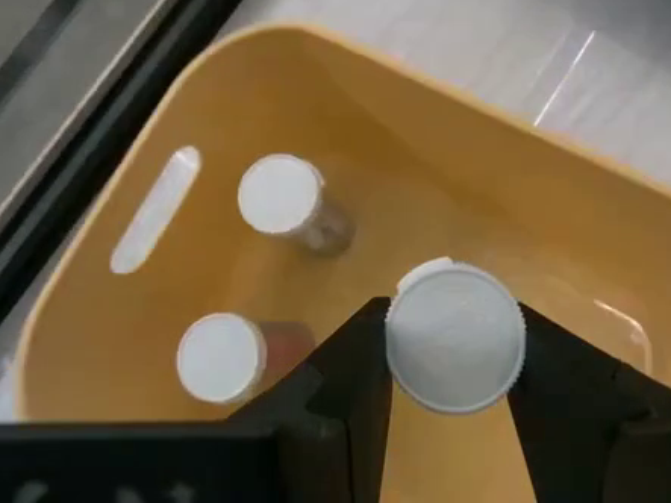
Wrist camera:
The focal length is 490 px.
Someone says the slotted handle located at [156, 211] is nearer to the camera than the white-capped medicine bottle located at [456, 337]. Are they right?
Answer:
No.
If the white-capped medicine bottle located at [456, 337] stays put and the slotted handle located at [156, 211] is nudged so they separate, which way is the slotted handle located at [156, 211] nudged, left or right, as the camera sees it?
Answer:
Left.
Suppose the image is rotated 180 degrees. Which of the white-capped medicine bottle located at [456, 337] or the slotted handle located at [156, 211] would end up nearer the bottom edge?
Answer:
The slotted handle.
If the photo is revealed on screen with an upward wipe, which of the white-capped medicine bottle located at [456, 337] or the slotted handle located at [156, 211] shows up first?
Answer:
The white-capped medicine bottle.
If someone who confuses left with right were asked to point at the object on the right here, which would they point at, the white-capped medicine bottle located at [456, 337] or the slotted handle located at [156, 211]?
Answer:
The slotted handle.
